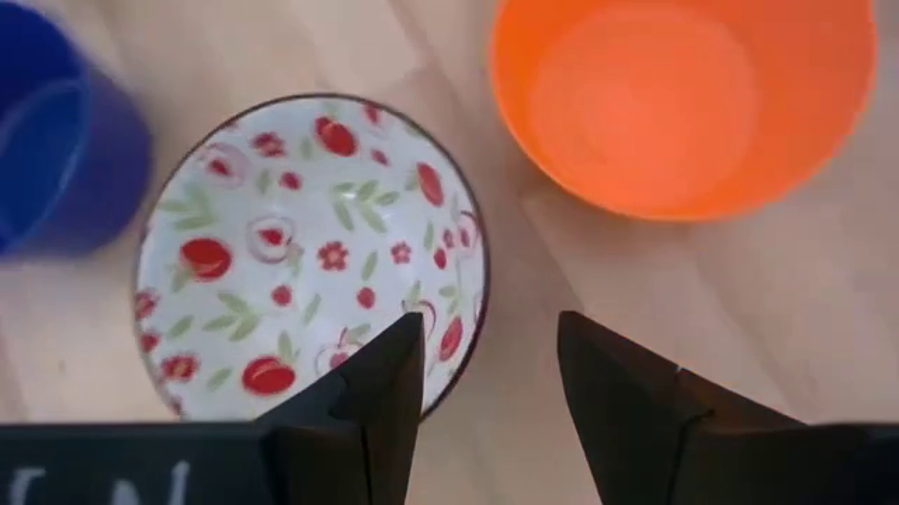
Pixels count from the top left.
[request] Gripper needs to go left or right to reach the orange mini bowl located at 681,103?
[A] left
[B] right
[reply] B
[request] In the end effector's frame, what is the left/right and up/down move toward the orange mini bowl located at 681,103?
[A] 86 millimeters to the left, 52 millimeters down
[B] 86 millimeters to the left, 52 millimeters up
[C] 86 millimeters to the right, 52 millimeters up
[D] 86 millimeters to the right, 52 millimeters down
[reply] C
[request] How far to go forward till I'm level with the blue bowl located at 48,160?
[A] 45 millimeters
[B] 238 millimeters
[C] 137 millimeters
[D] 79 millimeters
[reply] C
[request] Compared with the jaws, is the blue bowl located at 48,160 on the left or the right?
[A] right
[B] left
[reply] B
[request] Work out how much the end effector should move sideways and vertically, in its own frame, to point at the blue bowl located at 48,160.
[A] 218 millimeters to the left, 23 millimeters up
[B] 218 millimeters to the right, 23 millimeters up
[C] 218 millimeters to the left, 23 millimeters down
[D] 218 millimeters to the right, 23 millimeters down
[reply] A
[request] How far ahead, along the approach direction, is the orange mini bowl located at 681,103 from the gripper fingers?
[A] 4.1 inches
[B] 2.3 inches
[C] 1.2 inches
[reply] A
